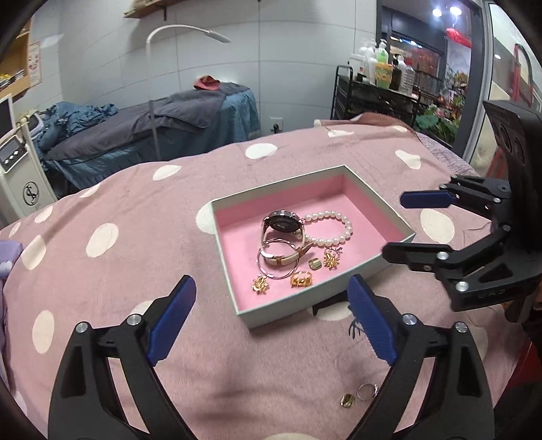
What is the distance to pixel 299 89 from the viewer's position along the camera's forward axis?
3.833 ft

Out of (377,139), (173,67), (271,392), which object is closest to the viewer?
(271,392)

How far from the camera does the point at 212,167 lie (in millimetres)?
389

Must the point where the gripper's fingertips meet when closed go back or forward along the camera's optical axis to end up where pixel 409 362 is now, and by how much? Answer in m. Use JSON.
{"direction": "back", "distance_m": 0.085}

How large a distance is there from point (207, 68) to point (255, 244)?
1.421 metres

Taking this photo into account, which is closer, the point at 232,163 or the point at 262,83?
the point at 232,163

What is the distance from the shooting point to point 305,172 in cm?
36.2

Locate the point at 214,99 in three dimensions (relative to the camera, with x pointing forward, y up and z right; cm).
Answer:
(72.9, 48.9, -22.7)

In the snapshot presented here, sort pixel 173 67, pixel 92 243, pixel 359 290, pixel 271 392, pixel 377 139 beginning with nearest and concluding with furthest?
pixel 359 290 → pixel 271 392 → pixel 92 243 → pixel 377 139 → pixel 173 67

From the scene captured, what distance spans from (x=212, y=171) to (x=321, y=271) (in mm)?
271

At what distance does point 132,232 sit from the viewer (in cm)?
26.8

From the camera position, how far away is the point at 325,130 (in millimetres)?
489

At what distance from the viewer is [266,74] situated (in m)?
1.124

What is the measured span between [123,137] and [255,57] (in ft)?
3.078

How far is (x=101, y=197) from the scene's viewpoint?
323 mm

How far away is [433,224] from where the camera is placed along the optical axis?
24.6 centimetres

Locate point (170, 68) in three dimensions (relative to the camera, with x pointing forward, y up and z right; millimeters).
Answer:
(1102, 1098, -729)

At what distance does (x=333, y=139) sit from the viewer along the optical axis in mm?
421

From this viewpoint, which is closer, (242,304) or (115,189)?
(242,304)

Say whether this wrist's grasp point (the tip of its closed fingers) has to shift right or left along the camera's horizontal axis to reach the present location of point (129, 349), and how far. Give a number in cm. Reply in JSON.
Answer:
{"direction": "left", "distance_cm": 5.1}

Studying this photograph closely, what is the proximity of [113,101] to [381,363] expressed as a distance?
223.6 centimetres

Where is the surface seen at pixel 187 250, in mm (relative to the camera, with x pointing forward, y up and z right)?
(250, -40, -107)

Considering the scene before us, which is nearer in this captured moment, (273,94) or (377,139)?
(377,139)

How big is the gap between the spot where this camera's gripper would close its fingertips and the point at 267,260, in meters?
0.101

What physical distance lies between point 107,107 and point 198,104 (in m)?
1.139

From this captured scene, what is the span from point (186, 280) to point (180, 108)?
82.2cm

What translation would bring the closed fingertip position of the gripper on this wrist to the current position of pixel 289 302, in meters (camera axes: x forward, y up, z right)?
(0.036, -0.036, 0.016)
